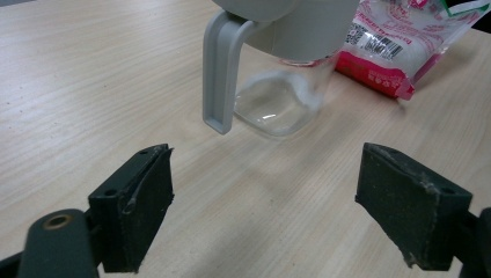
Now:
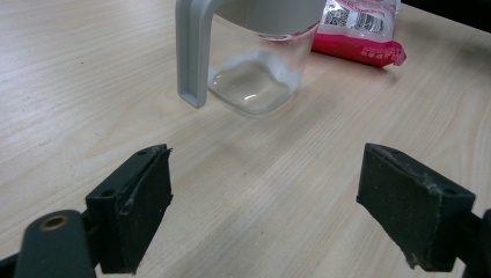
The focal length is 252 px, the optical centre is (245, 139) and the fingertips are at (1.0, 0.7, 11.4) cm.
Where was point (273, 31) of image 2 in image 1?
[298, 58]
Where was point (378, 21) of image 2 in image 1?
[392, 47]
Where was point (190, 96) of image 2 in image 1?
[215, 122]
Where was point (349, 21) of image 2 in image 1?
[361, 40]
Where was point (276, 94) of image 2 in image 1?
[298, 114]
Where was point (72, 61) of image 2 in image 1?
[95, 85]
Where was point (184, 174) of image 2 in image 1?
[211, 202]
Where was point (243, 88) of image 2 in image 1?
[265, 109]
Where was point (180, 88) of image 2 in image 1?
[204, 114]
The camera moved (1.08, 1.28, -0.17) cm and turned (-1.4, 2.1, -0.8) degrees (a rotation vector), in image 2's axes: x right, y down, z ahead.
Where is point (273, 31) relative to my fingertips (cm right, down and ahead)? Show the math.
In image 1: (298, 58)
Lens distortion: small
Without the rotation = (298, 58) rotated by (1.4, -2.1, 0.8) degrees = (290, 52)
Parallax in y = 52 - 31 = 21 px
Pixels from centre = 52 - 139 = -87 px
Depth = (focal length * move down - pixels from centre * move ahead) / parallax = (252 * 1.28 - (-87) * (-0.17)) / 21 = (322.56 - 14.79) / 21 = 307.77 / 21 = 14.7 cm
Right of the camera = (x - centre x) * depth / focal length = (273 - 245) * 14.7 / 252 = 1.6 cm
Down from the camera = (y - centre y) * depth / focal length = (31 - 139) * 14.7 / 252 = -6.3 cm
From the fingertips = (right, down, depth) - fingertips = (1.6, -6.3, 14.7) - (1.0, 0.7, 11.4) = (0.6, -7.0, 3.3) cm
Between the fingers? no
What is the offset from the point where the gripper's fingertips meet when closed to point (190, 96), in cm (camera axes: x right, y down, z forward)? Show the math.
In image 1: (215, 122)
Lens distortion: small
Without the rotation = (215, 122) rotated by (1.4, -2.1, 0.8) degrees = (206, 115)
Parallax in y = 115 - 96 = 19 px
Pixels from centre = 115 - 139 = -24 px
Depth = (focal length * move down - pixels from centre * move ahead) / parallax = (252 * 1.28 - (-24) * (-0.17)) / 19 = (322.56 - 4.08) / 19 = 318.48 / 19 = 16.8 cm
Right of the camera = (x - centre x) * depth / focal length = (190 - 245) * 16.8 / 252 = -3.7 cm
Down from the camera = (y - centre y) * depth / focal length = (96 - 139) * 16.8 / 252 = -2.9 cm
From the fingertips = (right, down, depth) - fingertips = (-3.7, -2.9, 16.8) - (1.0, 0.7, 11.4) = (-4.7, -3.6, 5.4) cm
Between the fingers? no
